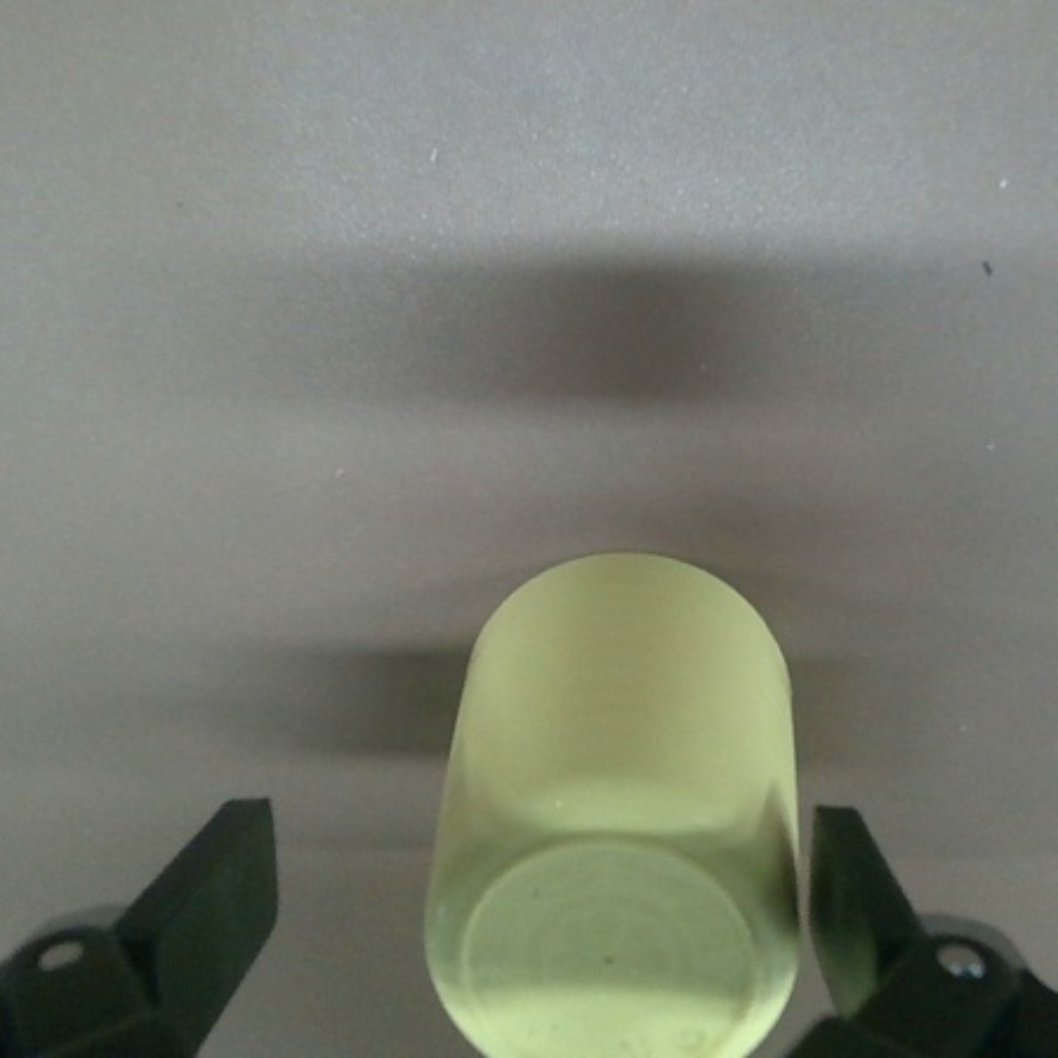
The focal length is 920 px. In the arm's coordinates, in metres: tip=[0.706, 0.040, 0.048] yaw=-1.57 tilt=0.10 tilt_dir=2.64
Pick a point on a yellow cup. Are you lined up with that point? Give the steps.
Yellow cup: at (620, 835)
Going straight down, the gripper lands at: (551, 828)
Offset right in the image ~ 0.013 m
Offset up in the image ~ 0.020 m
Image right, in the arm's axes = (cos(yaw), sin(yaw)) = (cos(-1.57), sin(-1.57)) = (0.001, -1.000)
Image up, in the arm's axes = (-sin(yaw), cos(yaw)) = (1.000, 0.001)
Move = offset right * image right + offset up * image up = 0.013 * (0.001, -1.000) + 0.020 * (1.000, 0.001) = (0.020, -0.013) m
New position = tip + move = (0.706, 0.040) + (0.020, -0.013) = (0.726, 0.027) m
Length of the move = sqrt(0.020**2 + (-0.013)**2) = 0.024 m
Lined up (within 0.02 m)? 0.024 >= 0.02, so no
